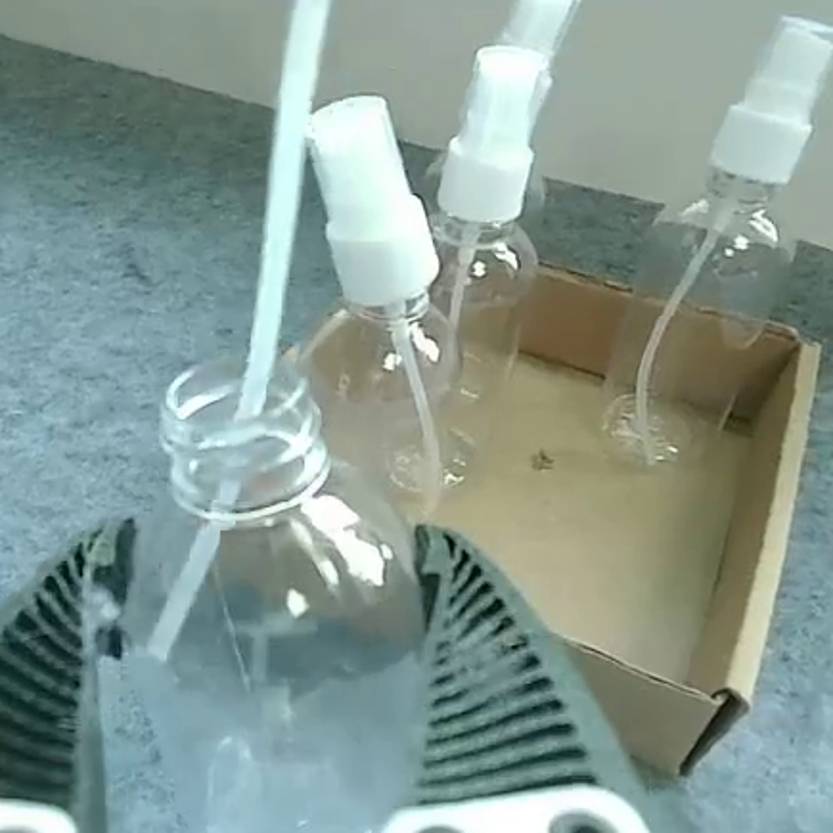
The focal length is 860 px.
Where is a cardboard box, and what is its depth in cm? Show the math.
Position in the image: (650, 567)
Edge pixels: (466, 484), (782, 564)
Apparent span = sqrt((782 - 466)^2 + (564 - 484)^2) = 326 px
True span ≈ 10.0 cm
Depth = focal length * true span / apparent span = 860 * 10.0 / 326 = 26.4 cm
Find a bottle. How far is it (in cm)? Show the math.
Position in the image: (717, 253)
Edge pixels: (647, 464), (796, 17)
Apparent span = sqrt((796 - 647)^2 + (464 - 17)^2) = 471 px
True span ≈ 14.7 cm
Depth = focal length * true span / apparent span = 860 * 14.7 / 471 = 26.8 cm
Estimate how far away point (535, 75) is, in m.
0.214
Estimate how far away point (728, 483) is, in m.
0.295
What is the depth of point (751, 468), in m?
0.288
